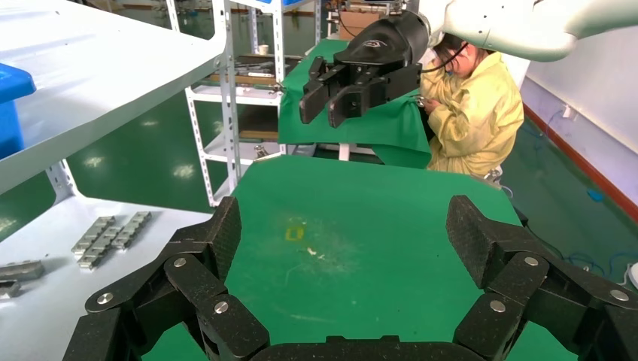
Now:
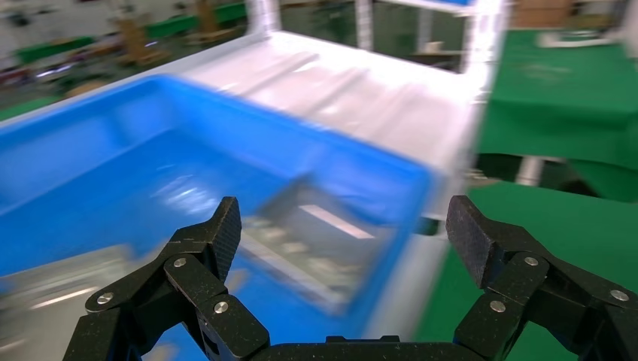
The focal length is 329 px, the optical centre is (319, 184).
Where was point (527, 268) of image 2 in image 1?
on the gripper
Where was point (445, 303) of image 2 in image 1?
hidden
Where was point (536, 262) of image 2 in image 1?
on the gripper
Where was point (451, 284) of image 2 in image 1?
hidden
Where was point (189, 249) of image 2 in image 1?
on the gripper
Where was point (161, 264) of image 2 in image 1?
on the gripper
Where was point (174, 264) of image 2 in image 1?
on the gripper
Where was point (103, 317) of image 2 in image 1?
on the gripper
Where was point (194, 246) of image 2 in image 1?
on the gripper
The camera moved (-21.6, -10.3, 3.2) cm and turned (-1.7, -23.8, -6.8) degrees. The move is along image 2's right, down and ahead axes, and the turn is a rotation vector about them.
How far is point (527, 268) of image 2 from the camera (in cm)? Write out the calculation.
Match in image 1: it moves with the camera, so can't triangulate
Depth by eye ≈ 10.0 cm
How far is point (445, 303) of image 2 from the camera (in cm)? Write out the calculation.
Match in image 1: hidden, so can't triangulate
Depth by eye ≈ 56.4 cm
